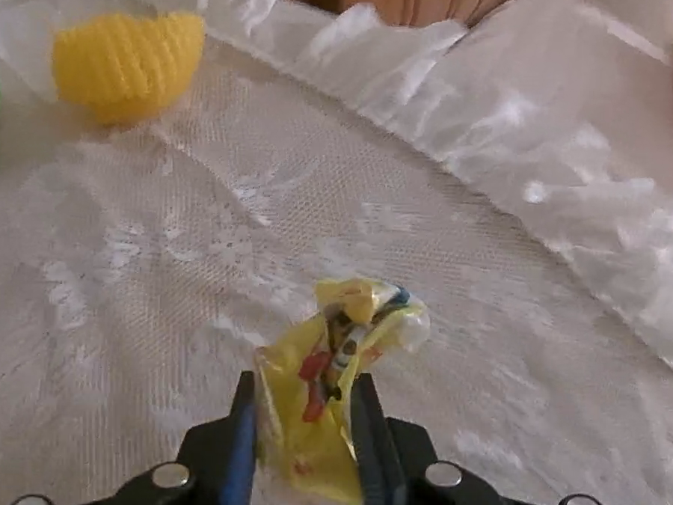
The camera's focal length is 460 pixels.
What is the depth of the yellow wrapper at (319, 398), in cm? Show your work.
Physical span ≈ 6.4 cm
Opposite edges: (284, 489), (368, 278)
Apparent span = √((368 − 284)² + (489 − 278)²) = 227 px
Distance = focal length × physical span ÷ apparent span = 460 × 6.4 ÷ 227 = 13.0 cm
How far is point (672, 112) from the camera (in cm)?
85.6
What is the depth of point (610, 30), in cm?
99.8
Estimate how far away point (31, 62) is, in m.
0.250
